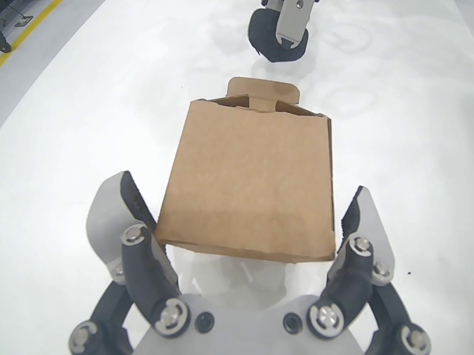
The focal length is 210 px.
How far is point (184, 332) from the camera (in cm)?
5.6
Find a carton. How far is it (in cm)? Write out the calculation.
Pixel: (249, 189)
Endpoints: (174, 159), (331, 178)
Size in the image = √((331 − 174)² + (178 − 159)²) = 158 px
Physical size ≈ 8.1 cm
Depth = focal length × physical size / size in the image = 210 × 8.1 / 158 = 10.8 cm
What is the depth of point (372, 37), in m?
0.284
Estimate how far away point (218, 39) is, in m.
0.264
